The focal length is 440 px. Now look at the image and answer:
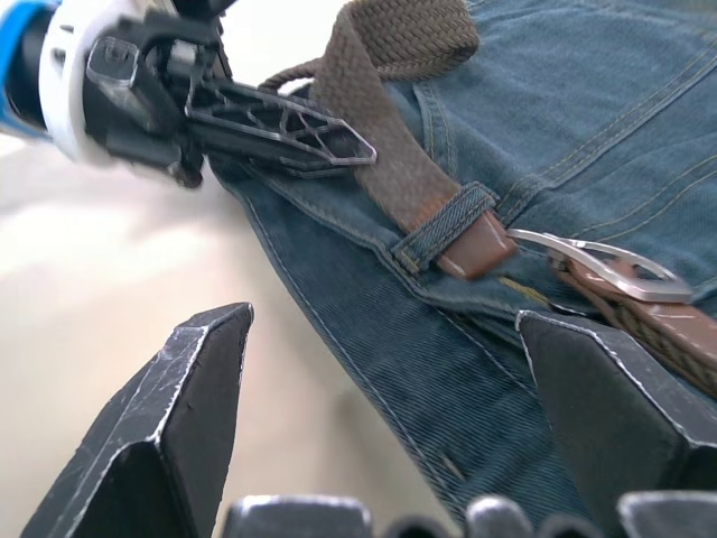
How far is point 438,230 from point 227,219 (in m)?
0.099

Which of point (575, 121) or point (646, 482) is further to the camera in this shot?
point (575, 121)

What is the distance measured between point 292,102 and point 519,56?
14.9cm

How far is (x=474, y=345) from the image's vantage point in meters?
0.141

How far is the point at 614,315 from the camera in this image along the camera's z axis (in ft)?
0.413

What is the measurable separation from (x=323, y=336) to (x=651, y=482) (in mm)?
103

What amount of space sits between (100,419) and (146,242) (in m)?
0.152

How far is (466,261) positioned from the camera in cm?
15.3

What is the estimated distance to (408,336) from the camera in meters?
0.145

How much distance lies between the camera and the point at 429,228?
0.161m

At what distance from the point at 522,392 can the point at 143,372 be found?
0.336ft

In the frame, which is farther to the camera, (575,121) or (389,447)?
(575,121)

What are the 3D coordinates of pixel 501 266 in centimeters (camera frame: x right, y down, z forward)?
(5.0, 0.0, 15.3)

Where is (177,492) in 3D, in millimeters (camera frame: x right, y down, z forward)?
(-26, 32, 63)

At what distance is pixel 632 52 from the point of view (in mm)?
236

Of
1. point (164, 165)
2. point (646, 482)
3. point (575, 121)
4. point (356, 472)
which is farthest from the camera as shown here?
point (575, 121)

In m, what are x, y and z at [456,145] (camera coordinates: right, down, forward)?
(0.044, -0.055, 0.199)

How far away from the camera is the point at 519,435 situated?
0.394 ft

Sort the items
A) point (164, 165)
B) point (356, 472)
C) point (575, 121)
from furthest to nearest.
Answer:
point (575, 121)
point (164, 165)
point (356, 472)

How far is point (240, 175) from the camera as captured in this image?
198 mm

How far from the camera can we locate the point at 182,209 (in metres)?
0.209

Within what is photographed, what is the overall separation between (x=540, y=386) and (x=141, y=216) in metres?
0.189

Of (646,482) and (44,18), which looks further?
(44,18)
